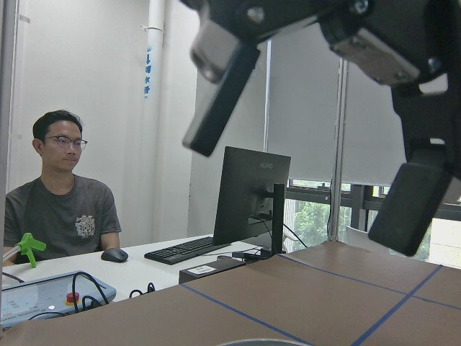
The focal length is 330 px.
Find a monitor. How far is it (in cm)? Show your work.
Location: (253, 176)
Endpoints: (248, 237), (259, 152)
Apparent size = √((259 - 248)² + (237 - 152)²) = 86 px
True size ≈ 31.4 cm
Depth = focal length × true size / apparent size = 330 × 31.4 / 86 = 120.5 cm
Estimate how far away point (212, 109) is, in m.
0.107
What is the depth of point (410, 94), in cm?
14.8
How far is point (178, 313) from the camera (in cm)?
64.8
